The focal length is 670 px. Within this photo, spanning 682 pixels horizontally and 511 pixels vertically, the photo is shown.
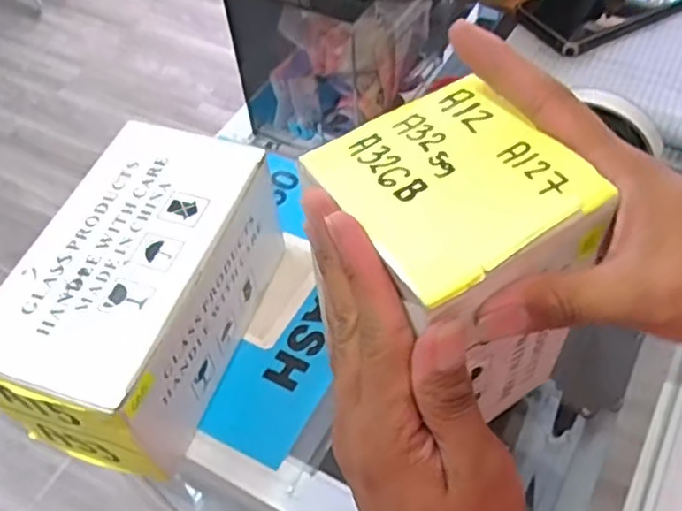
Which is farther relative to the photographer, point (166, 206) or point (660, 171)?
point (166, 206)

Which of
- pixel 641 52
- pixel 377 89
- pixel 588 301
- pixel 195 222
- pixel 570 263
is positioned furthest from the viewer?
pixel 641 52

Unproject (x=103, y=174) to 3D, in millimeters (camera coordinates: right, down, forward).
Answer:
(-135, -46, 385)

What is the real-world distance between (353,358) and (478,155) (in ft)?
0.322

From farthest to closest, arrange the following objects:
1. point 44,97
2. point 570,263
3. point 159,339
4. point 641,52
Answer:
point 44,97
point 641,52
point 159,339
point 570,263

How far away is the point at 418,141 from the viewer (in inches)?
11.16

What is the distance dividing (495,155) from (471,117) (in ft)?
0.078

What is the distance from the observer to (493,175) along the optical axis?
0.270m

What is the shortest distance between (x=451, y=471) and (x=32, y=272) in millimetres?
233

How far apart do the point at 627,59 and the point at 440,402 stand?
41.0 cm

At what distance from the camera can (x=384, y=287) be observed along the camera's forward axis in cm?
25.1

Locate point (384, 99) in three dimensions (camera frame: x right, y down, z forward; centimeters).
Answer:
(3.2, -11.4, 48.9)

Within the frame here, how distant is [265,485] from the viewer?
370 millimetres

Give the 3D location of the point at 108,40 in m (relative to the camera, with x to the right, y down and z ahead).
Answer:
(-0.761, -0.705, 2.206)

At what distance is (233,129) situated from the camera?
1.761 feet

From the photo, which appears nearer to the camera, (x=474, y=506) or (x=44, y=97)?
(x=474, y=506)

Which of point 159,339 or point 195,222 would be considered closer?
point 159,339

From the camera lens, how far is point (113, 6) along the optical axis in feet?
7.440

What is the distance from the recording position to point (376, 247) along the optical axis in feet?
0.831

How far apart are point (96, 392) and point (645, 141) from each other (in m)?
0.324

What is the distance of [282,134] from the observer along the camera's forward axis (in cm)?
52.0

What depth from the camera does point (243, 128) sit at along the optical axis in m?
0.536

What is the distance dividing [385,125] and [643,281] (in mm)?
123
